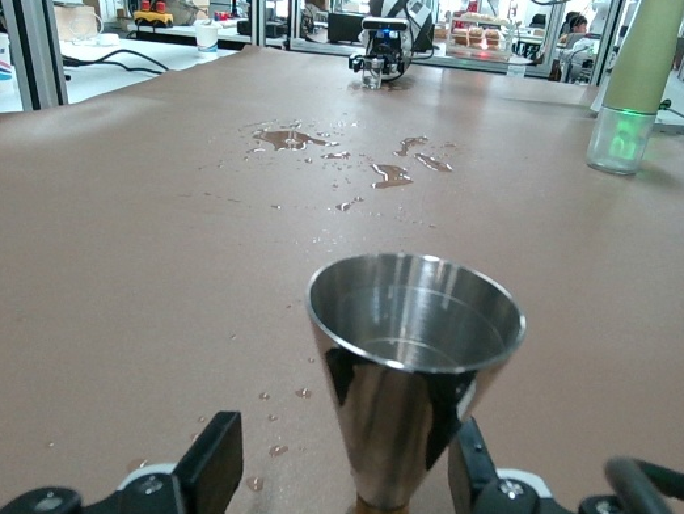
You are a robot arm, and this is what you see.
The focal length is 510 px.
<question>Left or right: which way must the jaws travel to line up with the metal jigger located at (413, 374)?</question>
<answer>right</answer>
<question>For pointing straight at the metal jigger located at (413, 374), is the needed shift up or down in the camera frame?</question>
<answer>up</answer>
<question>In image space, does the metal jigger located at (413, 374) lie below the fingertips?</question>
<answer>no</answer>
